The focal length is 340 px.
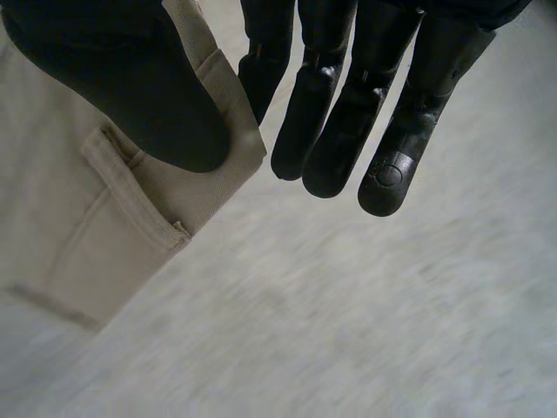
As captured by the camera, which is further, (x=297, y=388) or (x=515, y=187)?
(x=515, y=187)

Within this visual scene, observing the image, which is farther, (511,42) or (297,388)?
(511,42)

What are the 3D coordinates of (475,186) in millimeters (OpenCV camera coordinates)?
(477, -46, 812)

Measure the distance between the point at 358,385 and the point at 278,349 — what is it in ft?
0.53

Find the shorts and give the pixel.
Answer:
(78, 218)

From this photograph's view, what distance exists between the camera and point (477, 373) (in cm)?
67.4

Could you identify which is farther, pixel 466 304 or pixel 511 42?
pixel 511 42

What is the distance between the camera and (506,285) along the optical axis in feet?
2.47

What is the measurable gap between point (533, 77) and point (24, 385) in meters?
1.36

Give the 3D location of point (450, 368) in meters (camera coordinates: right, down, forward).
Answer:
(0.342, 0.318, 0.664)

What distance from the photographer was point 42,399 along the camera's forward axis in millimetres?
500

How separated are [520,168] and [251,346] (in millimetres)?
793

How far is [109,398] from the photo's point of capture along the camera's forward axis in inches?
20.45

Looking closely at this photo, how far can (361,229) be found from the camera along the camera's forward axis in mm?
707

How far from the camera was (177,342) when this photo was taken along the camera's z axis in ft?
1.85

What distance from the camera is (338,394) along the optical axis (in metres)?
0.60

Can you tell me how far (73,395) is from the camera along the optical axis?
0.51m

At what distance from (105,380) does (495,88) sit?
111.8 centimetres
